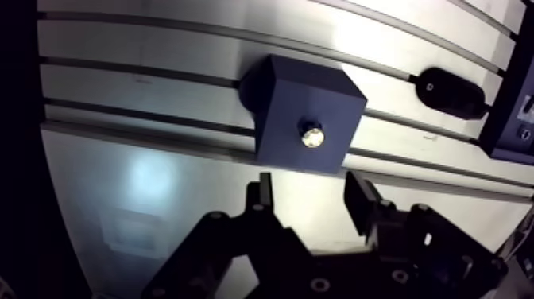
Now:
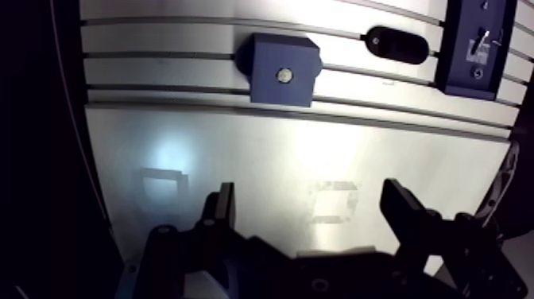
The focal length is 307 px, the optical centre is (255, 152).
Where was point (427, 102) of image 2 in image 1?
[466, 160]
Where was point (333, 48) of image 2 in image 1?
[374, 88]
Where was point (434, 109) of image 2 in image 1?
[471, 168]
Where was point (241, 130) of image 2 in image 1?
[239, 180]
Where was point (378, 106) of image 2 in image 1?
[411, 162]
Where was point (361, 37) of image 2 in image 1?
[410, 78]
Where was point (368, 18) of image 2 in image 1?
[422, 55]
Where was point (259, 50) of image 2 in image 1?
[281, 92]
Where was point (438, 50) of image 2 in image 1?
[491, 104]
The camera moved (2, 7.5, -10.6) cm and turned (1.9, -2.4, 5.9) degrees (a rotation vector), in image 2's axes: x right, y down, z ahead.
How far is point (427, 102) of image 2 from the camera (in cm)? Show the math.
In image 1: (466, 160)
Lens distortion: too large to triangulate
Depth ~ 43.7 cm
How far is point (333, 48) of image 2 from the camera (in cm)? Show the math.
In image 1: (374, 88)
Lens distortion: too large to triangulate
Depth ~ 39.4 cm
